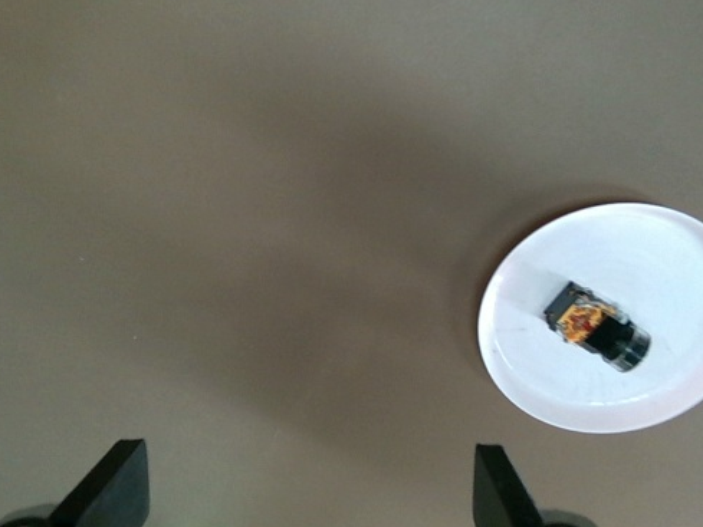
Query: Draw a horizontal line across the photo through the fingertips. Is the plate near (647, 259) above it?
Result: Yes.
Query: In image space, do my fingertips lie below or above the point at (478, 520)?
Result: The fingertips appear above the point at (478, 520) in the image.
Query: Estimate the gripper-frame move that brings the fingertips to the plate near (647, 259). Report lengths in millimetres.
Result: The fingertips will meet the plate near (647, 259) after a gripper-frame move of 218 mm to the right, 31 mm up and 225 mm forward.
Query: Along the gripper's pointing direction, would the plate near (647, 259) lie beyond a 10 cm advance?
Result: Yes
